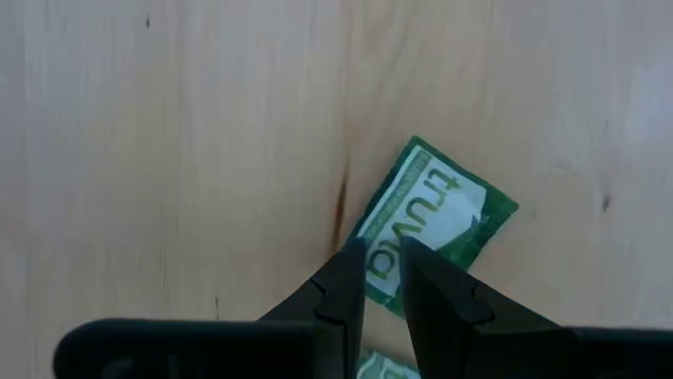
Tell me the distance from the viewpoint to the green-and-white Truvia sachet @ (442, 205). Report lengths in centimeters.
10.7cm.
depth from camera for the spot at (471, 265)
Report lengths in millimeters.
114mm.
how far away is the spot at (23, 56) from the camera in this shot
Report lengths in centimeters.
10.3cm.
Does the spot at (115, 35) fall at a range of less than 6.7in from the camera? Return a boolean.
True
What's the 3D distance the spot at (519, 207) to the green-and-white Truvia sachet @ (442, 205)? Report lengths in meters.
0.028m.
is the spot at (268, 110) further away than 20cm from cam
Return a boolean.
False
